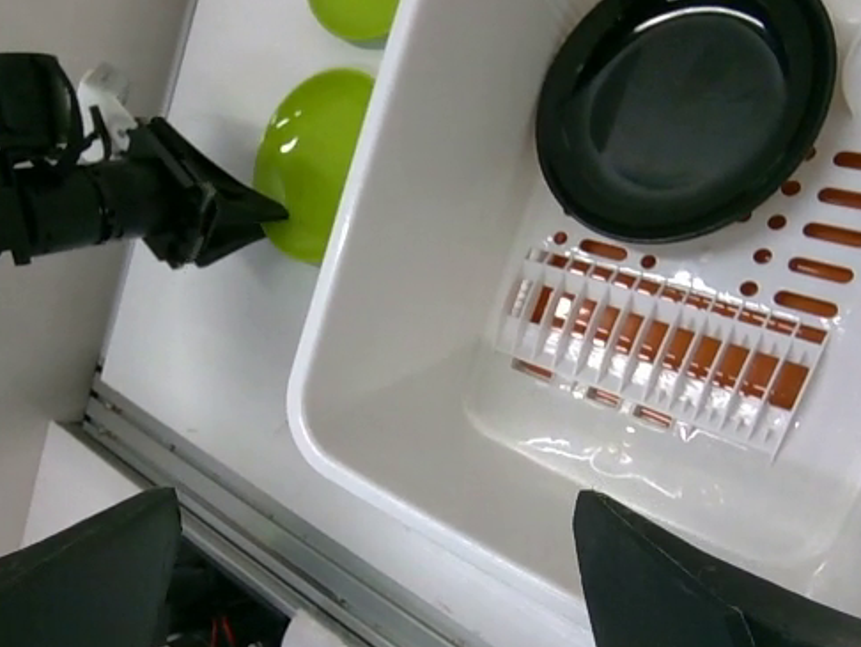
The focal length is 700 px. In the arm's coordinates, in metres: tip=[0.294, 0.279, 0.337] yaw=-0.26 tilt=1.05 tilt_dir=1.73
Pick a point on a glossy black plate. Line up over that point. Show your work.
Glossy black plate: at (684, 103)
Where the gripper would land: (690, 471)
Error right in the image ≈ 0.006 m
Error up in the image ≈ 0.197 m
Image right, in the arm's axes = (cos(yaw), sin(yaw)) = (cos(-0.26), sin(-0.26)) = (0.966, -0.257)
Image up, in the arm's axes = (-sin(yaw), cos(yaw)) = (0.257, 0.966)
Move = error right × image right + error up × image up = 0.006 × (0.966, -0.257) + 0.197 × (0.257, 0.966) = (0.056, 0.189) m
New position = tip + move = (0.294, 0.279) + (0.056, 0.189) = (0.350, 0.468) m
Distance to move = √(0.056² + 0.189²) = 0.197 m
Already lined up (within 0.02 m)? 0.197 ≥ 0.02, so no
